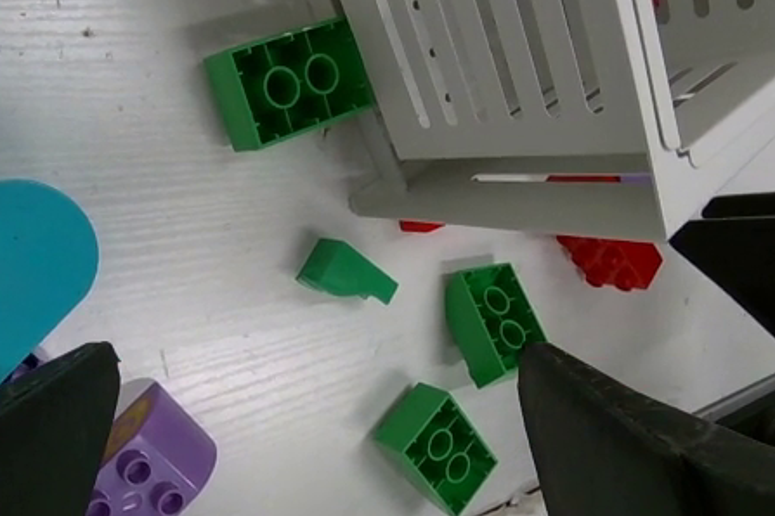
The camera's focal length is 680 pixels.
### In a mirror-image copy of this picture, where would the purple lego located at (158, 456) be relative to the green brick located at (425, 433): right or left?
right

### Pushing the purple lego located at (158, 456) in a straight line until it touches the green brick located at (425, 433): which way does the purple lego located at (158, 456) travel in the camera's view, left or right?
right

